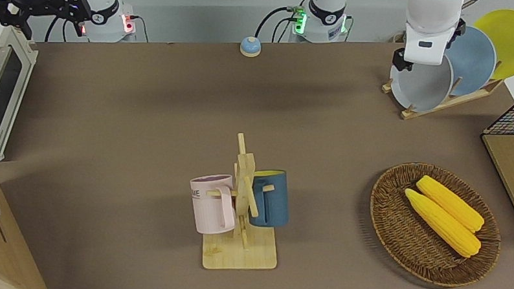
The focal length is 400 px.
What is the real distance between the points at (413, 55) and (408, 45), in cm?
2.1
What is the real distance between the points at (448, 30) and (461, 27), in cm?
14.1
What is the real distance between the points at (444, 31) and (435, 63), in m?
0.058
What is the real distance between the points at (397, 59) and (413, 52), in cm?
12.3
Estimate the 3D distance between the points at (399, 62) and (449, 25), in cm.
16.3
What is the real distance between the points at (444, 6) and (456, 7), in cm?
3.3
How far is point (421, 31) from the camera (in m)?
0.713
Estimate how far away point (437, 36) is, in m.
0.712
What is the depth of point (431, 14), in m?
0.650
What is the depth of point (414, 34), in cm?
73.0
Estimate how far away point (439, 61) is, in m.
0.716
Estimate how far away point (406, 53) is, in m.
0.738
